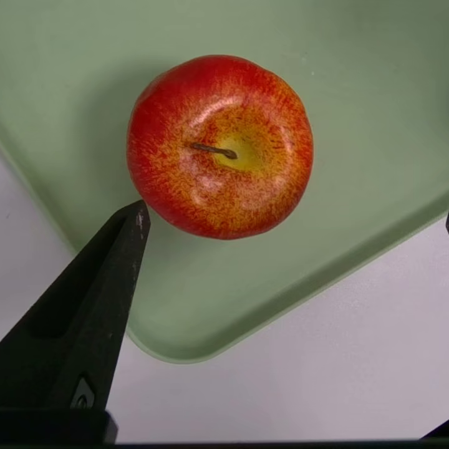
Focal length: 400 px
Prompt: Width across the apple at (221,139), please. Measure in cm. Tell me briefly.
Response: A gripper closing on the apple at (221,139) needs an opening of about 7.2 centimeters.

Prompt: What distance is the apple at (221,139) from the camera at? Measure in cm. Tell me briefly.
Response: The camera is separated from the apple at (221,139) by 15.5 centimeters.

